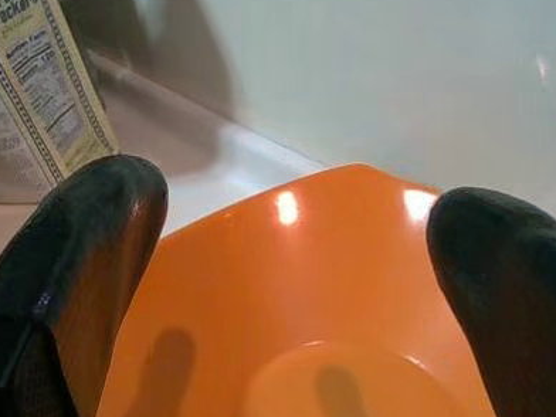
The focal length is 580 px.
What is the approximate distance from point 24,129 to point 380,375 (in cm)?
26.4

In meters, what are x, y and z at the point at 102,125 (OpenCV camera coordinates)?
(-0.132, -0.062, 0.426)

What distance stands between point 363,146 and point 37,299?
25.1 centimetres

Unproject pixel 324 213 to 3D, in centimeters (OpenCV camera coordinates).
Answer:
(2.1, 0.2, 27.1)

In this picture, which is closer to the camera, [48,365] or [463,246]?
[48,365]

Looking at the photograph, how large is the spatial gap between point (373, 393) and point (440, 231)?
15.3 cm

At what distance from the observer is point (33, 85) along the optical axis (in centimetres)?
36.2

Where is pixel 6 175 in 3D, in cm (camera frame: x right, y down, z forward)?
(-18.8, -2.3, 38.8)

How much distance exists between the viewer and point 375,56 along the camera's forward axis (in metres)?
0.264

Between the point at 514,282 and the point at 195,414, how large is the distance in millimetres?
184

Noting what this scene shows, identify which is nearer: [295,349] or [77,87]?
[295,349]

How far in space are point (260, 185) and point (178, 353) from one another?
0.152 meters

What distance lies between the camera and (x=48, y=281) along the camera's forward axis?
0.213ft

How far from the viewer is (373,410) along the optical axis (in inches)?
9.18

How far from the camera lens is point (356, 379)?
245 mm

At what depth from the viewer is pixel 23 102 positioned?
1.168 feet

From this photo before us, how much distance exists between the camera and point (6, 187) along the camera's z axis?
0.397 metres

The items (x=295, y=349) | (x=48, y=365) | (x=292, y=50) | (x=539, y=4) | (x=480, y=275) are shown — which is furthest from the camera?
(x=292, y=50)

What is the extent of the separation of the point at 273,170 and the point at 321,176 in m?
0.095

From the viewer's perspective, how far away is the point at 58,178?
1.274 ft

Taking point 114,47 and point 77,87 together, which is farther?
point 114,47

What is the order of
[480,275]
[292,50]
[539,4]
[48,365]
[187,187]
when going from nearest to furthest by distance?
[48,365] → [480,275] → [539,4] → [292,50] → [187,187]

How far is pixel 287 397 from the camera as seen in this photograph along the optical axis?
0.245 m
